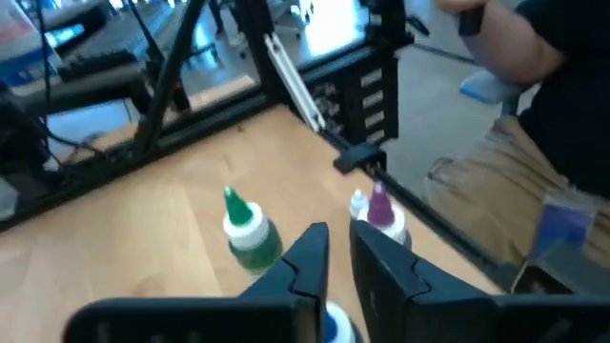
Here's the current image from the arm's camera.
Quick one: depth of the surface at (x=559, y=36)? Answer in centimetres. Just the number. 49.2
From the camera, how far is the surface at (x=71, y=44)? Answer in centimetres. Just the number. 86.9
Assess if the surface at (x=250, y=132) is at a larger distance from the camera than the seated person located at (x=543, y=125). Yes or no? No
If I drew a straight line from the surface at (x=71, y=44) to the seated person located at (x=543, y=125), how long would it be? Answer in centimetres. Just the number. 117.2
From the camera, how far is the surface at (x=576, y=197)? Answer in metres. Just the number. 0.476
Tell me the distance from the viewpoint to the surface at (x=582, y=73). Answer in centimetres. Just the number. 48.1
